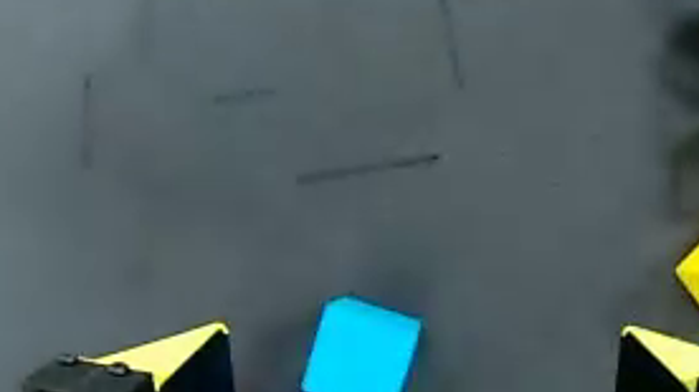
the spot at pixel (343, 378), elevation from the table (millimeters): 30
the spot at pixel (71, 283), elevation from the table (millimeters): 0
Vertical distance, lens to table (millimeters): 193
